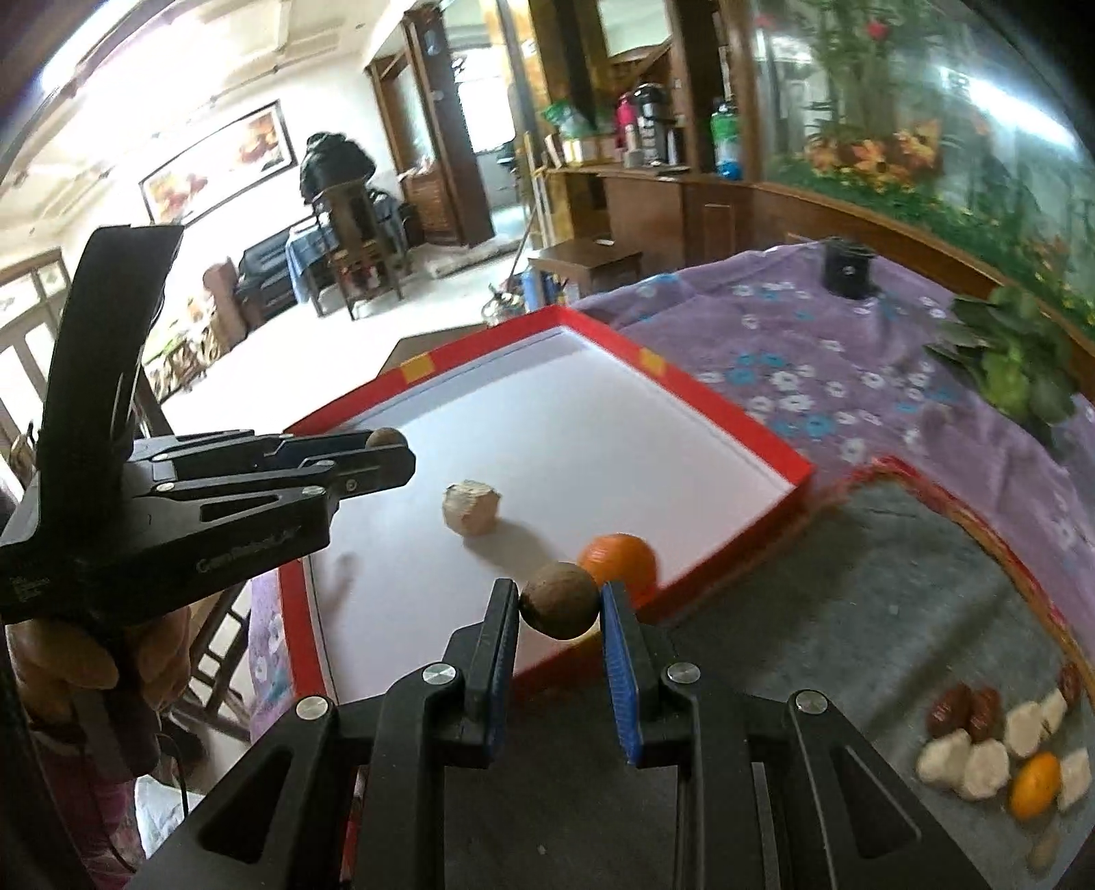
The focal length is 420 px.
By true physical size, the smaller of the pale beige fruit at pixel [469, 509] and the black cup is the pale beige fruit.
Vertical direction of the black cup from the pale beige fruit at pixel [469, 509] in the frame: up
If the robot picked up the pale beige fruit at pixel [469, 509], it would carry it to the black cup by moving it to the right in the frame.
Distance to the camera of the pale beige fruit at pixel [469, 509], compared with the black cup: closer.
